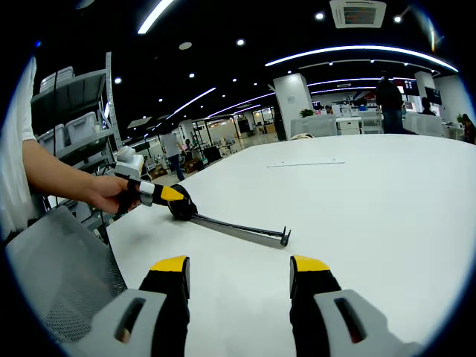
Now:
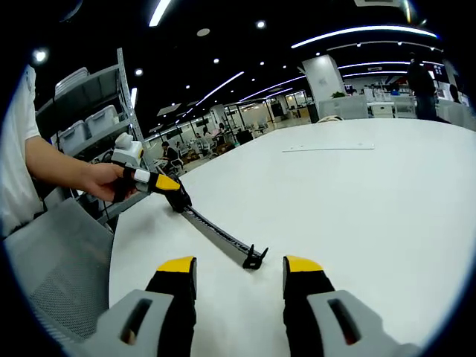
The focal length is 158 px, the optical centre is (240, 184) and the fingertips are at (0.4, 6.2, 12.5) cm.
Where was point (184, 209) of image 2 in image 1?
[192, 217]
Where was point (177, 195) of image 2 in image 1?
[180, 205]
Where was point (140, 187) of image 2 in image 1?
[144, 199]
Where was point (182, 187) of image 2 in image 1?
[189, 198]
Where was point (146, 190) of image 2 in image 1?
[151, 201]
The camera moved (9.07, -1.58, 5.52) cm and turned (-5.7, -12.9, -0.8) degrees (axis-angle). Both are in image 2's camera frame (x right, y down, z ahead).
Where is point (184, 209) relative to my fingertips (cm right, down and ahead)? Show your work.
Match in image 1: (192, 217)
Lens distortion: small
With the camera's turn undone = (192, 217) rotated by (5.7, 12.9, 0.8) degrees = (229, 199)
Disparity in x = 229 - 184 = 45 px
Pixels from centre = 229 - 240 = -11 px
Depth = (focal length * move right - pixels from centre * move ahead) / disparity = (158 * 9.07 - (-11) * 5.52) / 45 = (1433.06 - (-60.72)) / 45 = 1493.78 / 45 = 33.2 cm
Right of the camera ~ -12.2 cm
Down from the camera ~ 5.5 cm
Offset = (right, down, depth) - fingertips = (-12.2, 5.5, 33.2) - (0.4, 6.2, 12.5) = (-12.6, -0.7, 20.7) cm
Is that point where the fingertips would close? no
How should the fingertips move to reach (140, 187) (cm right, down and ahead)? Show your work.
Match in image 1: (144, 199)
Lens distortion: too large to triangulate
Estimated depth ~ 28.1 cm
Right of the camera ~ -20.8 cm
Down from the camera ~ 0.7 cm
Offset = (right, down, depth) - fingertips = (-20.8, 0.7, 28.1) - (0.4, 6.2, 12.5) = (-21.2, -5.5, 15.6) cm
Is that point where the fingertips would close? no
